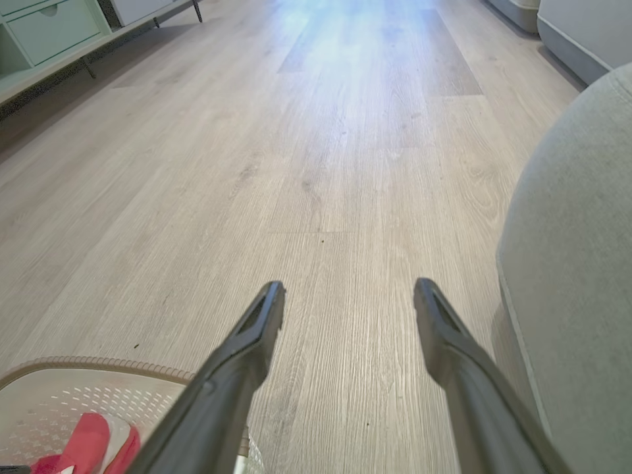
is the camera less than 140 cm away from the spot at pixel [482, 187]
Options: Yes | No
Yes
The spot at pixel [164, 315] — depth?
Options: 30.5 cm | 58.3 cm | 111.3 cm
58.3 cm
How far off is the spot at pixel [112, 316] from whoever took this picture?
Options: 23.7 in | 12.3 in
23.7 in
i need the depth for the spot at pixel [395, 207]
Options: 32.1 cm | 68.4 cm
68.4 cm
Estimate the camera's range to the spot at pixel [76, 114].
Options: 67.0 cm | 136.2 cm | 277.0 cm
136.2 cm
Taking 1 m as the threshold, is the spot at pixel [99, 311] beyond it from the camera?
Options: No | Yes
No
